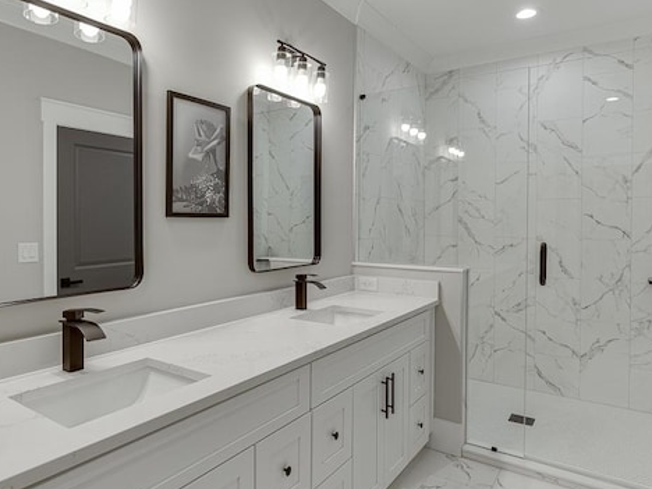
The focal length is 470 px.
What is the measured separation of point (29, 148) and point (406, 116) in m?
2.57

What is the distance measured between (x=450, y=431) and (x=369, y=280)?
36.1 inches

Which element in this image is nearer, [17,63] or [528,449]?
[17,63]

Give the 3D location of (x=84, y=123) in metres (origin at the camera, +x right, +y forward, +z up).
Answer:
(-0.74, 1.37, 0.37)

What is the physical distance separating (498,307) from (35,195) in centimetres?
286

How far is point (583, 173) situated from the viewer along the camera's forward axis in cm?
308

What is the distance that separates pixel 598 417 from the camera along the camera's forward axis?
3086 mm

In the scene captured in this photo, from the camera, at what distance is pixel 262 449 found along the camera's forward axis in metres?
1.33

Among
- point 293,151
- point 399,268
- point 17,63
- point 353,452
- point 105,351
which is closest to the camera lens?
point 17,63

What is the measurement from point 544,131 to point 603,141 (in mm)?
353

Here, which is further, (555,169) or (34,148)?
(555,169)

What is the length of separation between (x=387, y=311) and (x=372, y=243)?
88cm

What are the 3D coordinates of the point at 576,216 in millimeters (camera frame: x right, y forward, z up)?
(1546, 3123, 179)

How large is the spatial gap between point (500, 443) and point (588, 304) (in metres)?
1.11

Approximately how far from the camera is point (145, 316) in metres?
1.56

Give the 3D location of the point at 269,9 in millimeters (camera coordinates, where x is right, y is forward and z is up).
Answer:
(-265, 2150, 1097)

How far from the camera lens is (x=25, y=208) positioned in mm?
1230

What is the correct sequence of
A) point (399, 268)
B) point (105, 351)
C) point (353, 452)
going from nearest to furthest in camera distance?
point (105, 351) < point (353, 452) < point (399, 268)

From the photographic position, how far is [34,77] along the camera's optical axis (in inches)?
48.5

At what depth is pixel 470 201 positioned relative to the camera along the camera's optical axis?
3.33 m

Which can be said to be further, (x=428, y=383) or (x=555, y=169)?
(x=555, y=169)

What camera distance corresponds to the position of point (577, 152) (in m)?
3.06

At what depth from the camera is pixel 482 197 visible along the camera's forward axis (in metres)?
3.30
